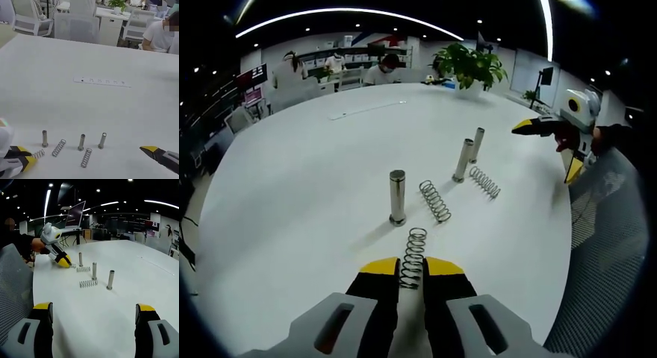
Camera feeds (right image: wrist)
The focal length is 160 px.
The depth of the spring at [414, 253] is 129 mm.
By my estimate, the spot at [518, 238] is 142 mm from the camera.
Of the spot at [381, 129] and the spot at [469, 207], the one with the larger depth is the spot at [381, 129].
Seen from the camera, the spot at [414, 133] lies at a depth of 310 mm.
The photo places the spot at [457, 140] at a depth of 304 mm.
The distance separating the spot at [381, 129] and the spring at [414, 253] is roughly 275 mm.
